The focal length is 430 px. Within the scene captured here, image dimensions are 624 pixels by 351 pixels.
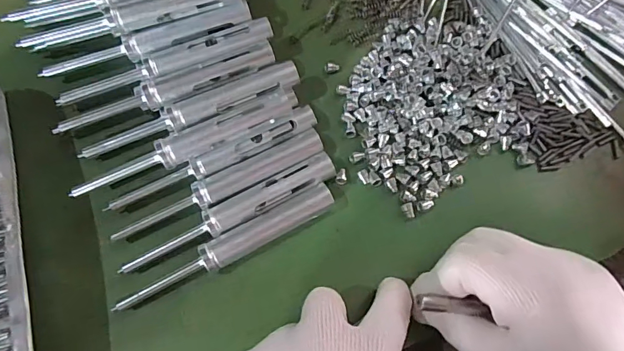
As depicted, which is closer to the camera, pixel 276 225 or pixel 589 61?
pixel 276 225

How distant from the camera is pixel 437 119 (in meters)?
0.292

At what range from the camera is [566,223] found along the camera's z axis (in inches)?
10.87

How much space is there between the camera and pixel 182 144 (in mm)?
269

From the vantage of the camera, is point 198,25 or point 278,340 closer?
point 278,340

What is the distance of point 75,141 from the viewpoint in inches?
12.05

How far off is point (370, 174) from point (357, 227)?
1.44 inches

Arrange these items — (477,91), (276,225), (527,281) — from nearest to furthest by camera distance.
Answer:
(527,281), (276,225), (477,91)

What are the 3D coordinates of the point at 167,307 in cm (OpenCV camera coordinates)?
(-8.8, 8.1, 26.6)

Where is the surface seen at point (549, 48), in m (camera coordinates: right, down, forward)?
(0.168, -0.090, 0.306)

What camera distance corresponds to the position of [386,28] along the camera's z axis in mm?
318

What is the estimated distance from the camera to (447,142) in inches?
11.44

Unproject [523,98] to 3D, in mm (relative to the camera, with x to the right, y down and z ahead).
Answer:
(144, -52, 294)

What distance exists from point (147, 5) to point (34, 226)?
0.565 feet

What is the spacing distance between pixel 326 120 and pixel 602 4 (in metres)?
0.217

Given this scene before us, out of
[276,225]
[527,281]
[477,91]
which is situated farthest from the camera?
[477,91]

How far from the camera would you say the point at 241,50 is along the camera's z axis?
0.951 ft

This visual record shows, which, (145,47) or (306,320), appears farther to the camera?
(145,47)

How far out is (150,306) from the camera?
0.264 metres

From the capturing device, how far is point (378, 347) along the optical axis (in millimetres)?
204

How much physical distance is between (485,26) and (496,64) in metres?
0.032

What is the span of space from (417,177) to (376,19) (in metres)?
0.124

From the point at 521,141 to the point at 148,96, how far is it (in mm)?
246
